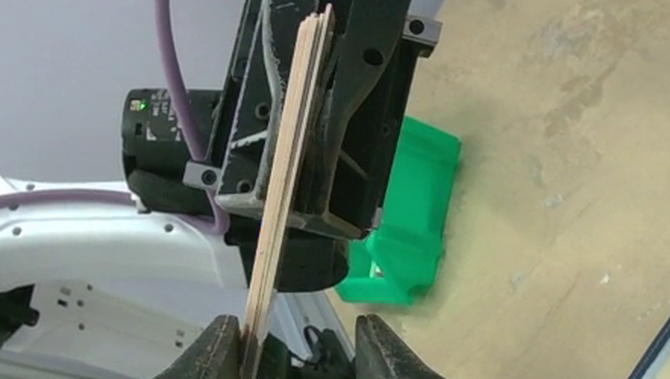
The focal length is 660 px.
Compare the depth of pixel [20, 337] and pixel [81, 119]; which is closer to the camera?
Of pixel [81, 119] and pixel [20, 337], the one nearer the lens is pixel [20, 337].
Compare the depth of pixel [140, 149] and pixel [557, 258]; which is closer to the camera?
Of pixel [557, 258] and pixel [140, 149], the one nearer the lens is pixel [140, 149].
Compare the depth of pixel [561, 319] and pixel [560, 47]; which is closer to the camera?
Of pixel [560, 47] and pixel [561, 319], the one nearer the lens is pixel [561, 319].
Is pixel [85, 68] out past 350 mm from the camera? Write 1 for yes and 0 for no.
1
